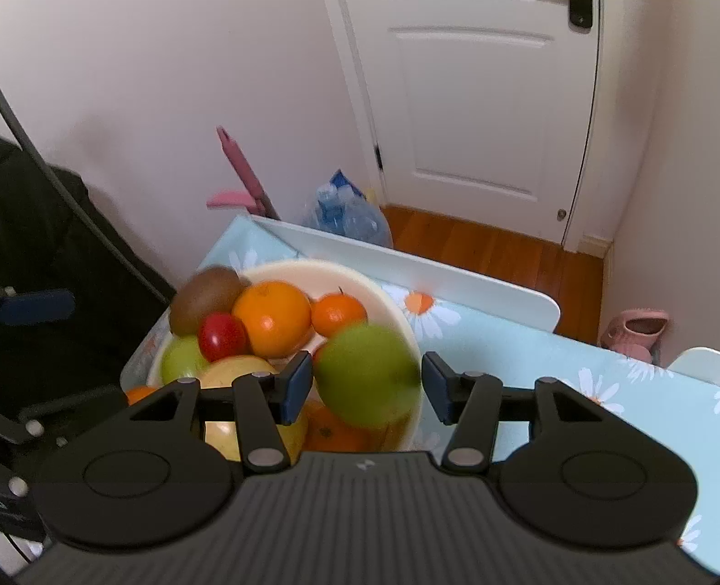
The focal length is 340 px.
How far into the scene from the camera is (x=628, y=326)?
474 mm

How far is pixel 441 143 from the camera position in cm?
108.7

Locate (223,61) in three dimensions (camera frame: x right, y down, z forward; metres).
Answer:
(-0.328, -0.545, 0.624)

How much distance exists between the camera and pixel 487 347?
22.1cm

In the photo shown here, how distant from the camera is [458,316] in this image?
9.38 inches

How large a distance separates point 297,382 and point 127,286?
50.6 cm

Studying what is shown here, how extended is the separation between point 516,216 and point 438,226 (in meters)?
0.32

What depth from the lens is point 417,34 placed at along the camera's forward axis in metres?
0.79

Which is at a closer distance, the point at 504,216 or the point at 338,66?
the point at 338,66

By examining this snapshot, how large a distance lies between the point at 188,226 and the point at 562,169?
110.8cm

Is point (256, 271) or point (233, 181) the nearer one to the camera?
point (256, 271)

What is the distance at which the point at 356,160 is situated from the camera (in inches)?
49.69

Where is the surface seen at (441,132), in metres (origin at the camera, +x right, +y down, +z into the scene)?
(0.279, -0.546, 1.048)

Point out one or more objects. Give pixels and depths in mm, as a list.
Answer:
- cream bowl [315,267]: 252 mm

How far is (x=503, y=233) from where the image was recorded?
1247mm

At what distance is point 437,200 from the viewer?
4.294 ft

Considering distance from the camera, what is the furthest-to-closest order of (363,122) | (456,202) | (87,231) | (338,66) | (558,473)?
(456,202) → (363,122) → (338,66) → (87,231) → (558,473)

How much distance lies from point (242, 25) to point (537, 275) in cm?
122.3
